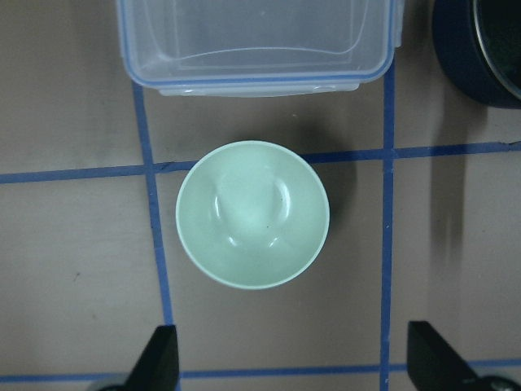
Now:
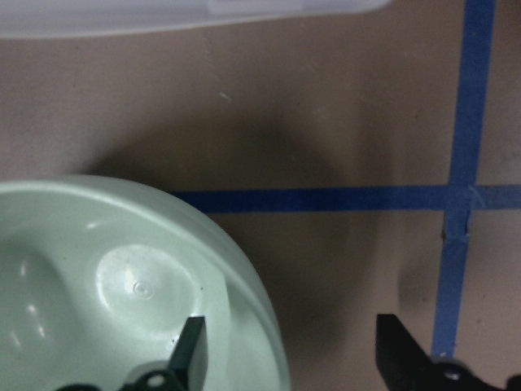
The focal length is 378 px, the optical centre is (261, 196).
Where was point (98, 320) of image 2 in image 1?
[235, 216]
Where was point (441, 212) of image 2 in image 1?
[381, 160]
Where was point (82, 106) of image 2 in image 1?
[235, 121]
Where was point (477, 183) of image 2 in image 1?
[394, 147]
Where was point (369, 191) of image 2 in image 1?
[352, 152]
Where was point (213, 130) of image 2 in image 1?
[289, 129]
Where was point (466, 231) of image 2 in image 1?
[392, 168]
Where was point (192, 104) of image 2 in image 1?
[281, 119]
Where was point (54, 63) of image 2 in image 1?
[226, 104]
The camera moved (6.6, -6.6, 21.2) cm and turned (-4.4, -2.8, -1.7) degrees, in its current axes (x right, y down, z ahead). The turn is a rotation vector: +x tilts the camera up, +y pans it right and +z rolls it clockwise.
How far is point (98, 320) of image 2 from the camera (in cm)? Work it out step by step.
In image 1: (235, 216)
Lens distortion: small
Corrected for the turn = (235, 216) rotated by (4.4, 2.8, 1.7) degrees = (253, 186)
Parallax in x = 253 - 98 = 155 px
Pixels from centre = 253 - 261 = -8 px
Depth = (focal length × move right - pixels from centre × move ahead) / parallax = (378 × 6.6 - (-8) × 21.2) / 155 = (2494.8 - (-169.6)) / 155 = 2664.4 / 155 = 17.2 cm
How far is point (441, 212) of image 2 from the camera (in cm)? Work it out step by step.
In image 1: (381, 160)
Lens distortion: small
Corrected for the turn = (381, 160) rotated by (4.4, 2.8, 1.7) degrees = (405, 134)
Parallax in y = 134 - 212 = -78 px
Pixels from centre = 134 - 196 = -62 px
Depth = (focal length × move down - pixels from centre × move ahead) / parallax = (378 × (-6.6) - (-62) × 21.2) / (-78) = (-2494.8 - (-1314.4)) / (-78) = -1180.4 / (-78) = 15.1 cm
